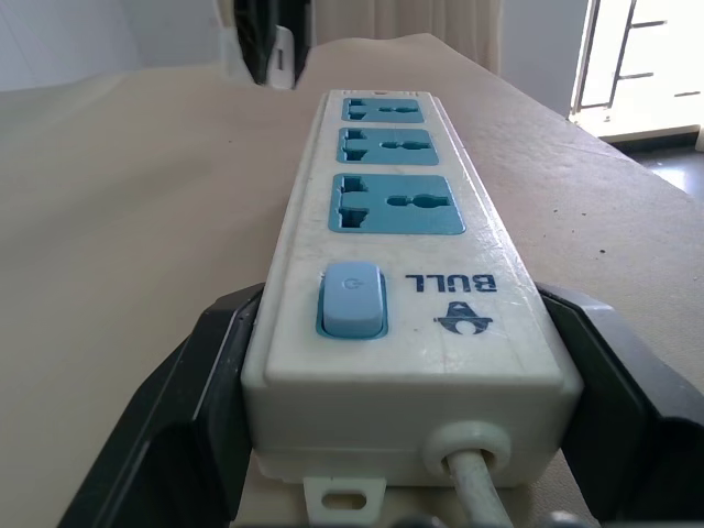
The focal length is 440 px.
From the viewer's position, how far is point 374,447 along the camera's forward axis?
0.08 meters

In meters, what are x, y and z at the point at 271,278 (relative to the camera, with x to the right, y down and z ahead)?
(-0.017, 0.003, 0.090)

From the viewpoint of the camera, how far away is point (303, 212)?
11.3 cm

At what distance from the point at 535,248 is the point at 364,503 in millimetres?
106

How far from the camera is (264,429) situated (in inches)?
2.91

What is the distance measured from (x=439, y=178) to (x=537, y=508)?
87 mm

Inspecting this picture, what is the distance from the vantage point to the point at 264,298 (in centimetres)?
8.5

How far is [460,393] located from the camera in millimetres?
68

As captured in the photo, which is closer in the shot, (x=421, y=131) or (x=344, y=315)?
(x=344, y=315)

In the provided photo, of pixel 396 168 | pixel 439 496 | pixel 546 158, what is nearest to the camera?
pixel 439 496

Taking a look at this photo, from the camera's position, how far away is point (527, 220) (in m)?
0.17

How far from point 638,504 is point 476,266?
0.158 ft

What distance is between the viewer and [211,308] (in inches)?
3.20

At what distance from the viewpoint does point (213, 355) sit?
6.8cm

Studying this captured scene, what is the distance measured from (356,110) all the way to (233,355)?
142 mm

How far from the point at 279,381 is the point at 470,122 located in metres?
0.24

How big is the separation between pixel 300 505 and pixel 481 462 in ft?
0.12

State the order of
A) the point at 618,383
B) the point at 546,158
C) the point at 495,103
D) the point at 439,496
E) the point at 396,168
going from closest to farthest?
1. the point at 618,383
2. the point at 439,496
3. the point at 396,168
4. the point at 546,158
5. the point at 495,103

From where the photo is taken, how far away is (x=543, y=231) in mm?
160

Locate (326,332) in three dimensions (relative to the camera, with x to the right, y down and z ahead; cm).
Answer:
(-0.5, 1.2, 7.5)

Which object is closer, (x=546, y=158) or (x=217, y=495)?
(x=217, y=495)

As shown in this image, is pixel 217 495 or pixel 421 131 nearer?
pixel 217 495

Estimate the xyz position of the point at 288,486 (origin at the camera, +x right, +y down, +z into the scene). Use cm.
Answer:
(-1.3, 4.6, 9.0)
